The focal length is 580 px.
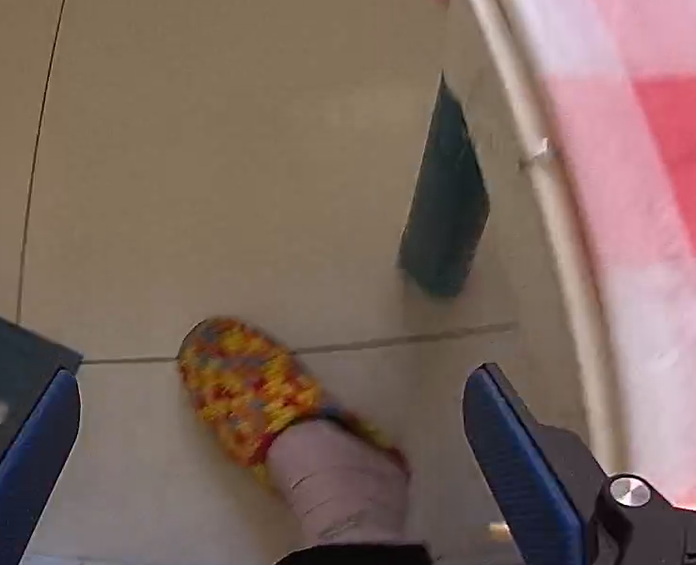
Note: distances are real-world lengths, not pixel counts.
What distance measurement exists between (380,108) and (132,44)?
1.132ft

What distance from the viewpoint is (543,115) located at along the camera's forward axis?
0.459 ft

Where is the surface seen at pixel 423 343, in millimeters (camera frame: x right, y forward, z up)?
(76, 574, -61)

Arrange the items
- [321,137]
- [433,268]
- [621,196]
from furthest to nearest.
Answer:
[321,137], [433,268], [621,196]

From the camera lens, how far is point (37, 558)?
0.502m

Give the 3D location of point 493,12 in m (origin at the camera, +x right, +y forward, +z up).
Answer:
(0.045, 0.153, 0.077)

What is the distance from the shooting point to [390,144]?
0.622 meters

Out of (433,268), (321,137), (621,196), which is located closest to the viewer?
(621,196)

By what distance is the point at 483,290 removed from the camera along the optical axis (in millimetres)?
579

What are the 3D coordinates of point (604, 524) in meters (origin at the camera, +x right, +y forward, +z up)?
(0.039, 0.075, -0.036)

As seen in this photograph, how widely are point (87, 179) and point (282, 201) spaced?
0.808 ft

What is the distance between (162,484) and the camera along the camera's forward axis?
0.543 m

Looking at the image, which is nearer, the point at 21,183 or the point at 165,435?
the point at 165,435

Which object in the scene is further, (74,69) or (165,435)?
(74,69)

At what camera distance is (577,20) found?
0.139 metres

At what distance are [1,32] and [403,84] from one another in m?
0.614

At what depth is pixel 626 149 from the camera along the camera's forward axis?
0.129 metres

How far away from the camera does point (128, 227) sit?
0.618 metres

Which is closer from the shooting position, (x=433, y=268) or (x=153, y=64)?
(x=433, y=268)

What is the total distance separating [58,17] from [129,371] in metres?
0.534

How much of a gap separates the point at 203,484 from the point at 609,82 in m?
0.524

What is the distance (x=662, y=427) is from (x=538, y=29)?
4.09 inches

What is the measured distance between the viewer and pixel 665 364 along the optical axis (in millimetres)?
117
